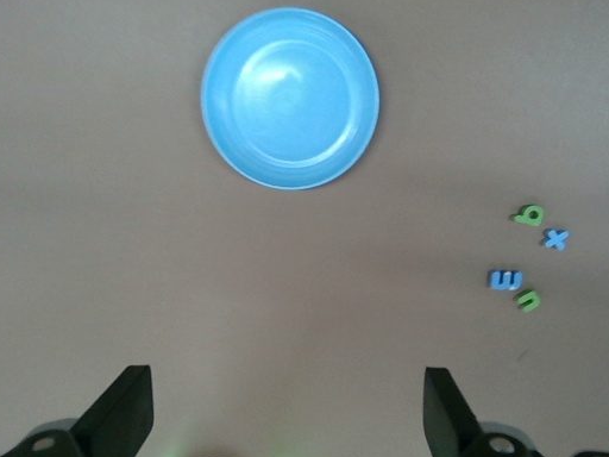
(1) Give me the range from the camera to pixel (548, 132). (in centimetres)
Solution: Roughly 53.3 cm from the viewpoint.
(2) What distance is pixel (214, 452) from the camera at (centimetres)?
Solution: I'd estimate 67.7 cm.
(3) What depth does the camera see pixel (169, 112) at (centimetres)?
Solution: The camera is 55.2 cm from pixel (169, 112).
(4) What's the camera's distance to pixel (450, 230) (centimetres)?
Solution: Its depth is about 57.0 cm.
